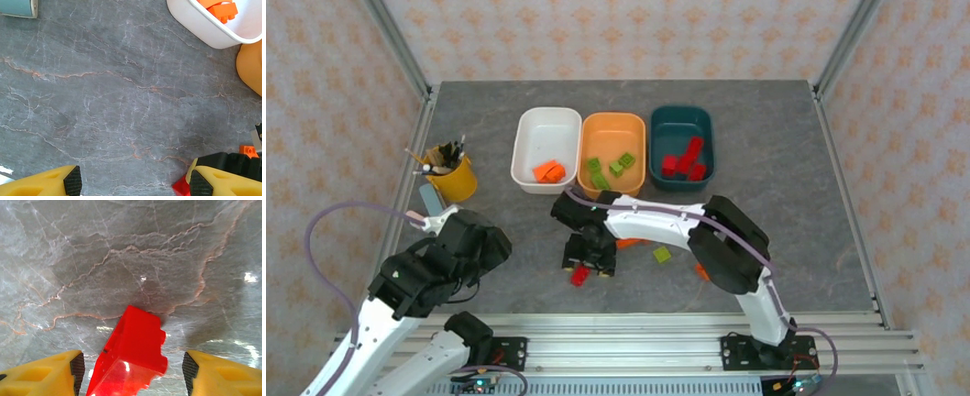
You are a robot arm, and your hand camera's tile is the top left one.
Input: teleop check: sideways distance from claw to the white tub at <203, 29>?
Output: 10.0 centimetres right
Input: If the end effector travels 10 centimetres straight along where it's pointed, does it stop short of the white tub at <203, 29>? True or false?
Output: True
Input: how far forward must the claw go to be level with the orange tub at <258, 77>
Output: 23.4 centimetres
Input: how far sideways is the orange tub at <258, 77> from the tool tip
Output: 19.6 centimetres right
